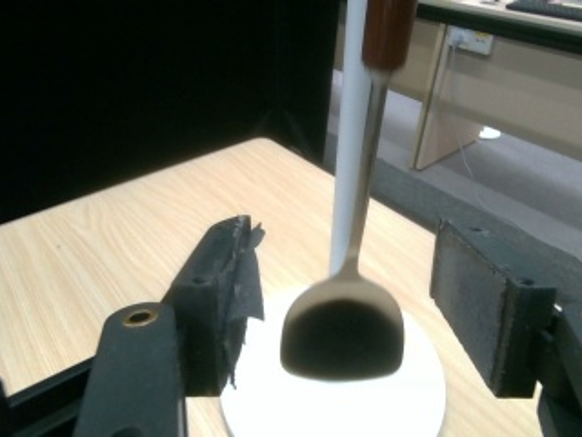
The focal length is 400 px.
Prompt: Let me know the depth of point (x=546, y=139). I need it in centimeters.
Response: Its depth is about 153.4 centimeters.

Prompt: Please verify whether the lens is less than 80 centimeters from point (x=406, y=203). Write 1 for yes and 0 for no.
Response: 0

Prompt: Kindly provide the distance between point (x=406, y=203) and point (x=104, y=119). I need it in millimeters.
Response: Roughly 1346 millimeters in a straight line.

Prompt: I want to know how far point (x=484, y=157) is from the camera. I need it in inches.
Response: Depth: 86.6 inches.

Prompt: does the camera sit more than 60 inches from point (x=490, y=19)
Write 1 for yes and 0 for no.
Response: 0

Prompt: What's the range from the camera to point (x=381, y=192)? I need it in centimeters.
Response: The depth is 192.6 centimeters.

